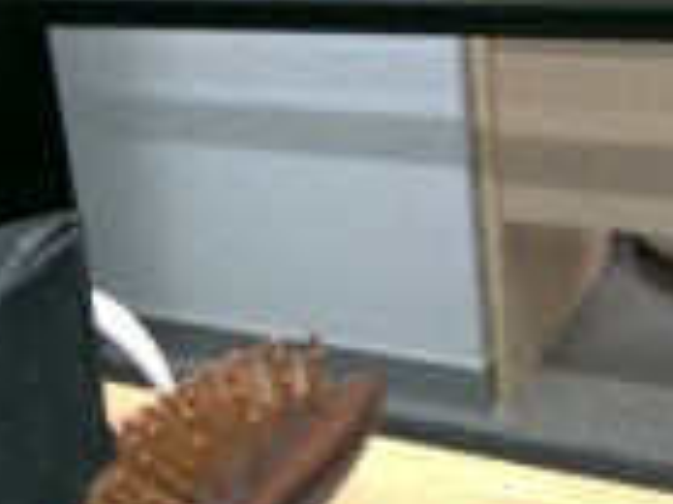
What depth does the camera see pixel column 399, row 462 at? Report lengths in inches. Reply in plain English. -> Pixel column 399, row 462 sits 21.0 inches from the camera.
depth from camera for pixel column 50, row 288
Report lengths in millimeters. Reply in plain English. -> Looking through the camera, pixel column 50, row 288 is about 92 millimeters away.
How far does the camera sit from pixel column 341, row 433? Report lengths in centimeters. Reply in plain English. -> The depth of pixel column 341, row 433 is 24.5 centimeters.
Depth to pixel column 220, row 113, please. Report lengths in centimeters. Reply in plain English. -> Along the camera's viewing axis, pixel column 220, row 113 is 168.9 centimeters out.
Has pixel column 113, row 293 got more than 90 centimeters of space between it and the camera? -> Yes.
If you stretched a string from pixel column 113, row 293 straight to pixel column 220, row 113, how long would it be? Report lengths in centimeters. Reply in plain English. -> From pixel column 113, row 293 to pixel column 220, row 113 it is 44.7 centimeters.
